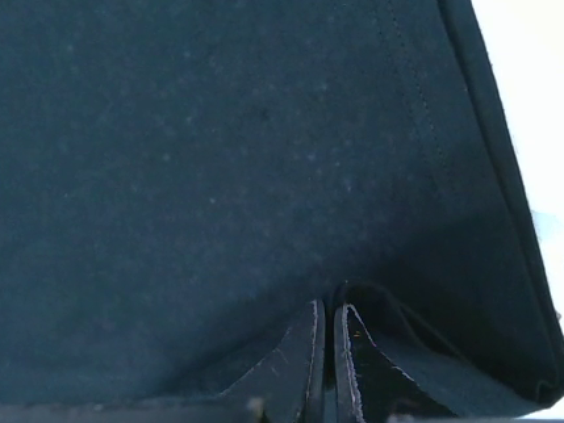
the surface at [381, 319] camera distance - 167 millimeters
farthest of the surface at [99, 67] and the surface at [546, 29] - the surface at [99, 67]
range to the surface at [292, 209] - 189 millimeters
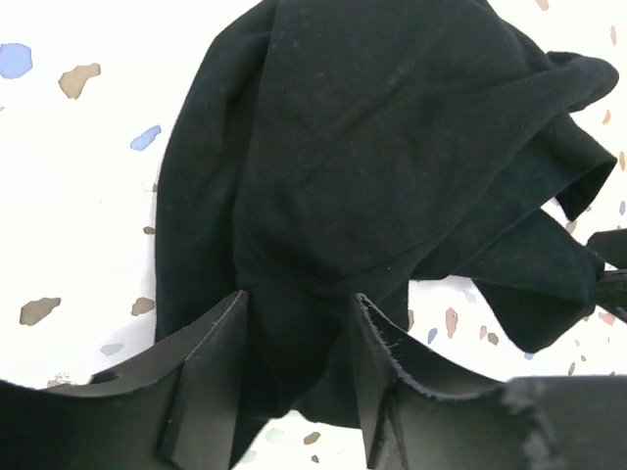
the surface at [128, 318] camera distance - 166 millimeters
farthest of the surface at [398, 418] and the surface at [262, 103] - the surface at [262, 103]
range to the surface at [556, 364] - 314 millimeters
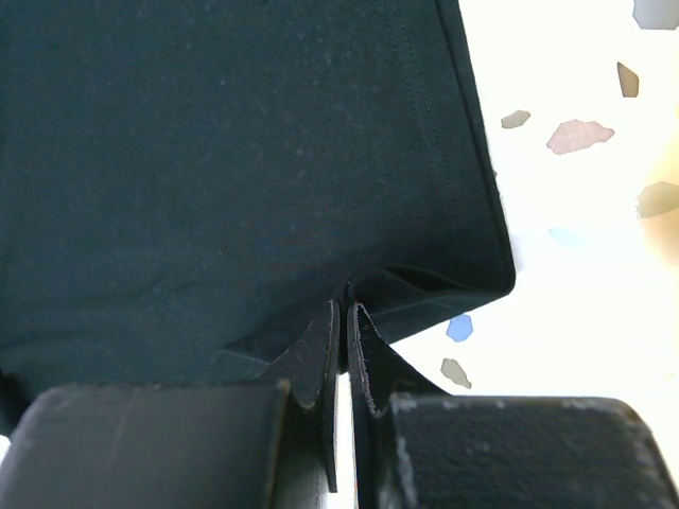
the surface at [474, 337] camera distance - 195 millimeters
farthest of the surface at [495, 138] and the surface at [442, 266] - the surface at [442, 266]
range to the surface at [430, 165] - 173 millimeters
